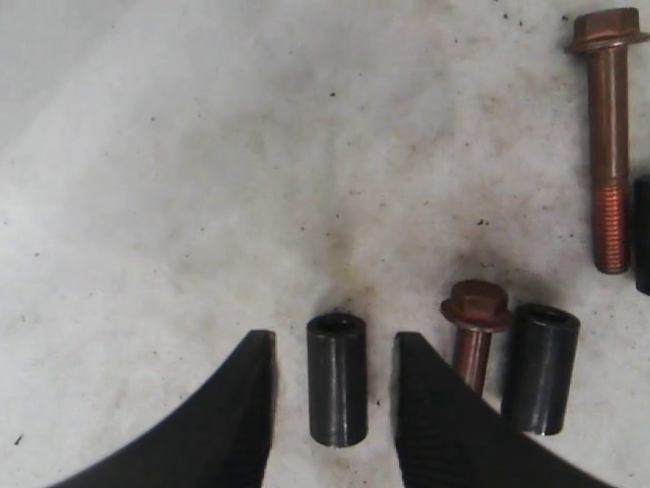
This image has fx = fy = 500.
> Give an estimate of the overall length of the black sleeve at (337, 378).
It's about 0.038m long.
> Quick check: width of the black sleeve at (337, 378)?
Around 0.017m across.
